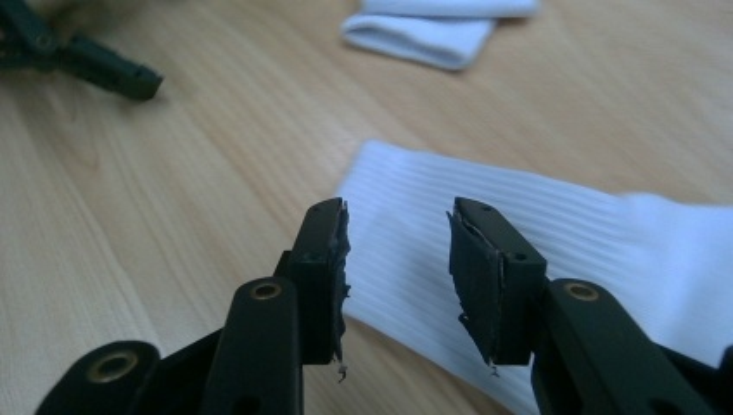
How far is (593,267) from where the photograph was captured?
5.62 inches

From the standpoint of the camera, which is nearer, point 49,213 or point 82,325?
point 82,325

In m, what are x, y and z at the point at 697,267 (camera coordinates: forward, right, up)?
(0.138, 0.123, -0.022)

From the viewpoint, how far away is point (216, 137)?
0.191 m

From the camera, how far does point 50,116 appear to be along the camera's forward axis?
0.697 feet

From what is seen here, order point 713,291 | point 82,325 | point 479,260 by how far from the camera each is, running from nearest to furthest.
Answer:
point 479,260 → point 713,291 → point 82,325

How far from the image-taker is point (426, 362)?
5.42 inches

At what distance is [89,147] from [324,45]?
13.8 cm

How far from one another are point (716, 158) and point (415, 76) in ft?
0.433

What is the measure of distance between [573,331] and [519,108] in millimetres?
138

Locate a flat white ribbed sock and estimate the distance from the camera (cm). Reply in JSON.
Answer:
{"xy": [555, 227], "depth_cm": 15.0}

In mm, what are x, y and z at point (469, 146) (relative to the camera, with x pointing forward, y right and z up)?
(170, 47, 28)

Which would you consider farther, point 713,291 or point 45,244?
point 45,244

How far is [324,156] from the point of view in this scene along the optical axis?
177 mm

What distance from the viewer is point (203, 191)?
17.9cm

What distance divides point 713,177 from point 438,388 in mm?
138

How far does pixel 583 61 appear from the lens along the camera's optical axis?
0.179 metres

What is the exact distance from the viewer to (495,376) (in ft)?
0.416
